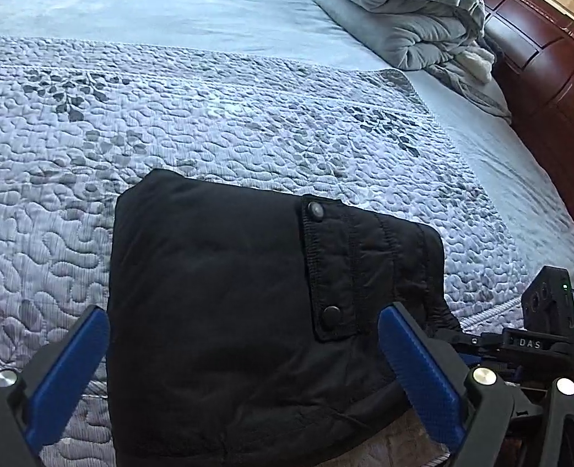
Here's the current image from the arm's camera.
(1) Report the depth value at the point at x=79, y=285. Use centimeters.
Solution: 26.3 cm
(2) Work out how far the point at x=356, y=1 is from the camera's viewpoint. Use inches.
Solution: 35.9 in
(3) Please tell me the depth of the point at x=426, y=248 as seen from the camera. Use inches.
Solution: 12.6 in
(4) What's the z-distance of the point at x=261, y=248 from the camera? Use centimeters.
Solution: 24.8 cm
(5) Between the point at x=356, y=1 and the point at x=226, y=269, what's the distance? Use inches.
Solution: 42.4 in
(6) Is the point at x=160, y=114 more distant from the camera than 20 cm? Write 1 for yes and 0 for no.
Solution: 1
